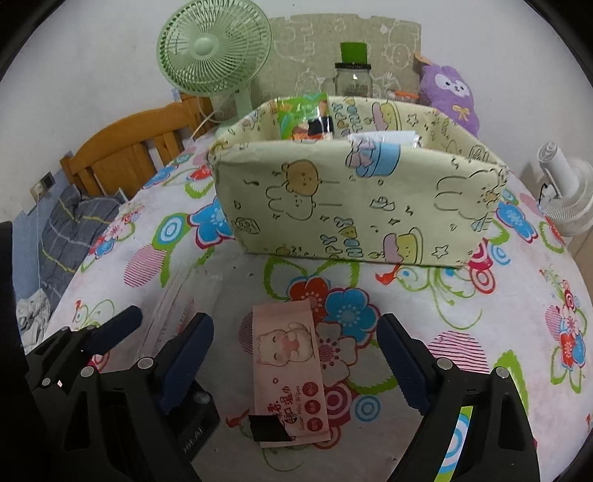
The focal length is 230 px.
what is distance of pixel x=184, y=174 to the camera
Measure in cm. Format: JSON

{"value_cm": 33.4}

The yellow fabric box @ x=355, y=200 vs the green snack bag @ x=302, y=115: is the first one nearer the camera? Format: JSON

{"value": true}

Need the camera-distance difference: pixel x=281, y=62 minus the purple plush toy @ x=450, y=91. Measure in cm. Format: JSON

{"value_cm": 11.0}

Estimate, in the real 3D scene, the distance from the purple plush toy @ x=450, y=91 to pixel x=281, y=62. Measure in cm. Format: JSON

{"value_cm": 39.5}

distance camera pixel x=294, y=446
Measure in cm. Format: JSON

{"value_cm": 9.4}

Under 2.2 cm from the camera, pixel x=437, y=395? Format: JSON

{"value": false}

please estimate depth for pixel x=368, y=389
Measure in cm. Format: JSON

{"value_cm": 11.2}

